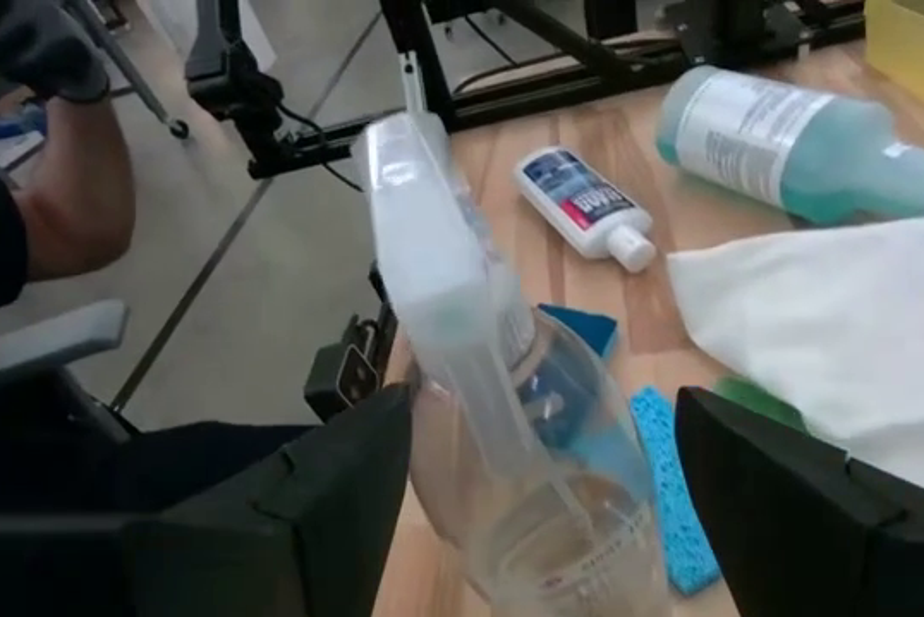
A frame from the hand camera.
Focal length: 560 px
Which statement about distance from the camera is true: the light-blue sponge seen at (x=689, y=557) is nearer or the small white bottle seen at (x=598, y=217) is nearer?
the light-blue sponge is nearer
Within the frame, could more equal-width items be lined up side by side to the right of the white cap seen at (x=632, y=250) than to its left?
no
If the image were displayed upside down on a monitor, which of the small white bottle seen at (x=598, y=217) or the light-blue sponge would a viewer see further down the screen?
the small white bottle
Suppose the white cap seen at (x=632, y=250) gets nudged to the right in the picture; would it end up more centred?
no
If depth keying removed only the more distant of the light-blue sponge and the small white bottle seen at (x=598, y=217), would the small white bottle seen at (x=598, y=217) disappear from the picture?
yes
